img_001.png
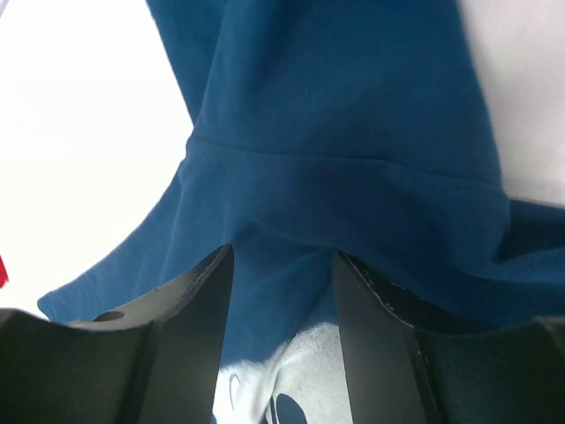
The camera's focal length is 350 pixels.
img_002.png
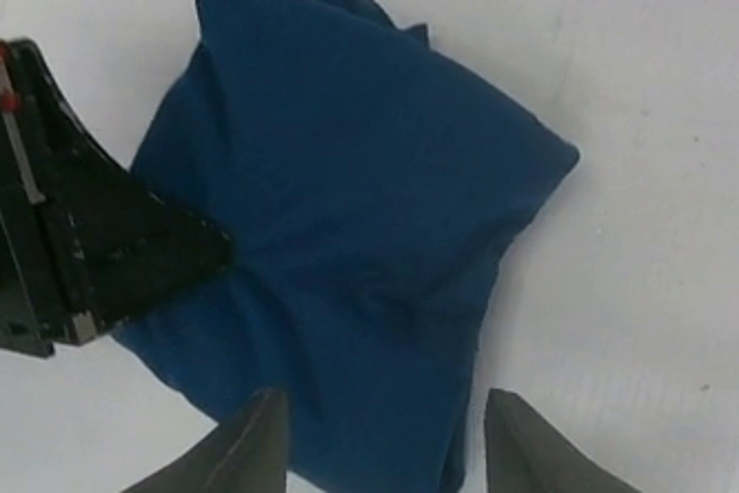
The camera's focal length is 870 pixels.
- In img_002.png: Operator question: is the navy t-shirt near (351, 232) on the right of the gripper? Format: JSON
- {"answer": false}
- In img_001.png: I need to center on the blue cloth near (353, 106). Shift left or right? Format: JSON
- {"answer": "right"}
